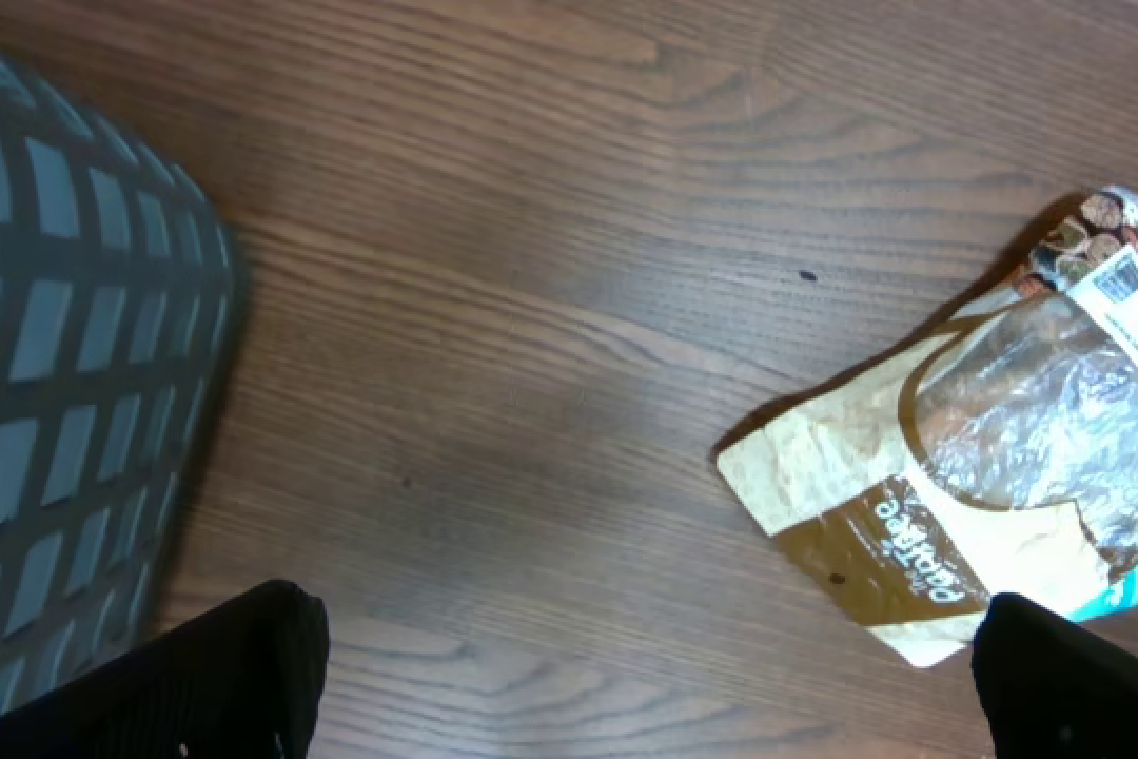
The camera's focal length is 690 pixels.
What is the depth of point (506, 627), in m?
0.316
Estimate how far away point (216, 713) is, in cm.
7.6
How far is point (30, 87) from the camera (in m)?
0.162
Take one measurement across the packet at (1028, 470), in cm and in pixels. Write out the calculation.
Actual span ≈ 14.9 cm
Edge pixels: (933, 333), (1124, 606)
Apparent span = √((1124 − 933)² + (606 − 333)²) = 333 px
